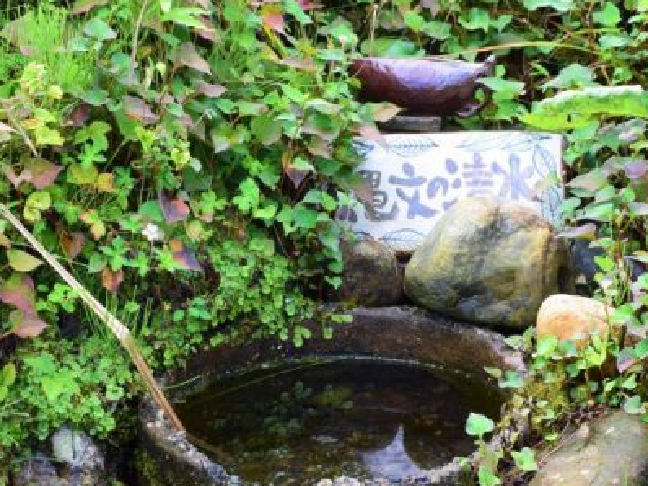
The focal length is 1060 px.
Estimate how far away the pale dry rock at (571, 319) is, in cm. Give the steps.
Edges: (535, 319), (608, 319)
Actual span ≈ 24.3 cm
Apparent span = 608 - 535 = 73 px
Depth = focal length * actual span / apparent span = 1060 * 24.3 / 73 = 352.8 cm
